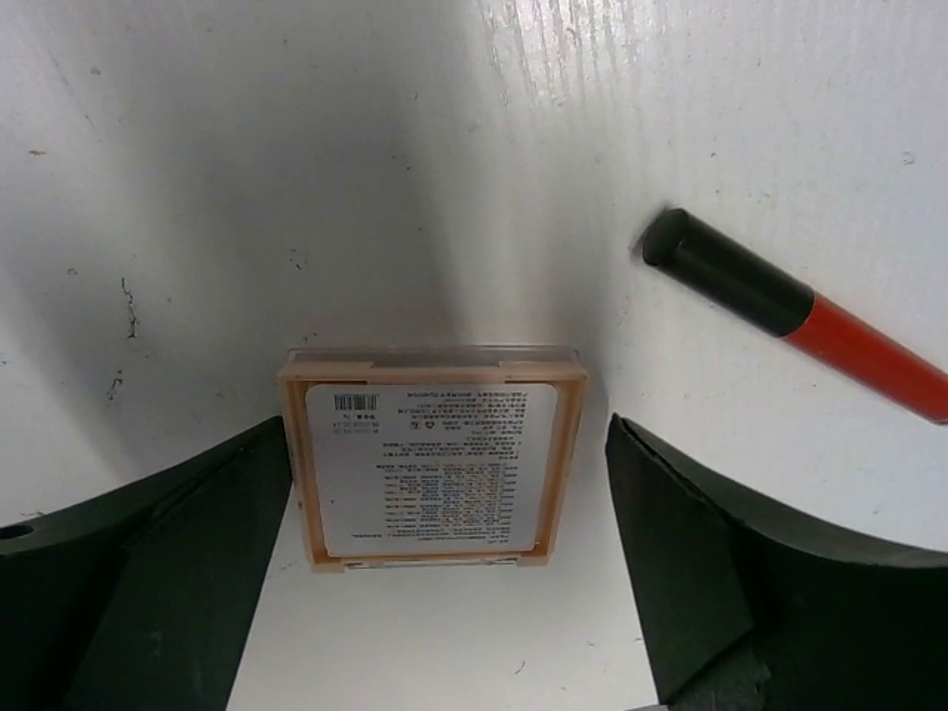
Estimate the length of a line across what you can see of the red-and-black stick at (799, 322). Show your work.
Real size ≈ 1.2 cm
Opposite edges: (788, 342), (815, 294)
Apparent size = √((815 - 788)² + (342 - 294)²) = 55 px
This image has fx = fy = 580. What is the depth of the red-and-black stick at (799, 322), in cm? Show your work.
Distance = focal length · real size / apparent size = 580 · 1.2 / 55 = 12.7 cm
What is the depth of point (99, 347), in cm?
13.0
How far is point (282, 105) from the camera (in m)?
0.105
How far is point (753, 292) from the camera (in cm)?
12.7
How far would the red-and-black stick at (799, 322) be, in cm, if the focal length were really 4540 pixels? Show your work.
Distance = focal length · real size / apparent size = 4540 · 1.2 / 55 = 99.1 cm
